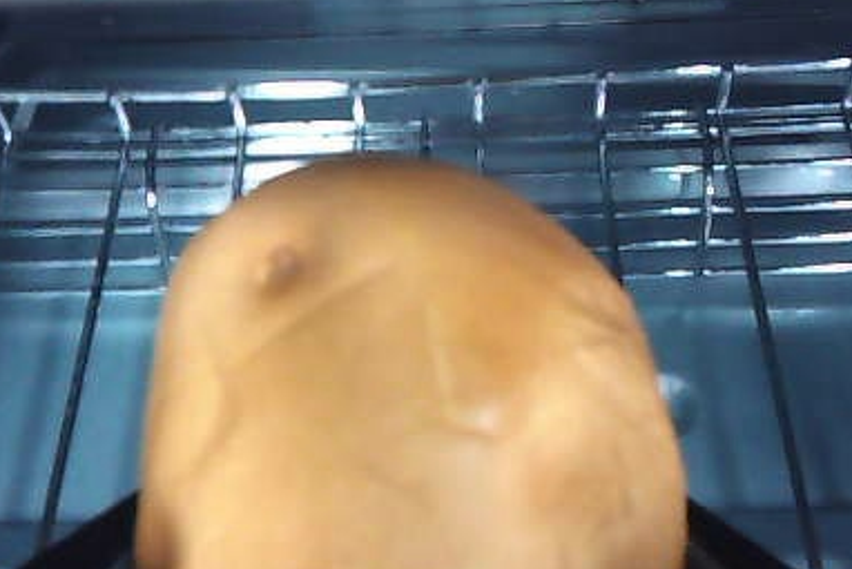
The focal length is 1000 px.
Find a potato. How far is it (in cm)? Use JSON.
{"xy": [409, 489], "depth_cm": 8.2}
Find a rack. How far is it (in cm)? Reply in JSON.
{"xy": [603, 132], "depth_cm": 23.2}
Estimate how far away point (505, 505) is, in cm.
8.3
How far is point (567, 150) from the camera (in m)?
0.24
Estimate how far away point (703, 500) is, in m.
0.20
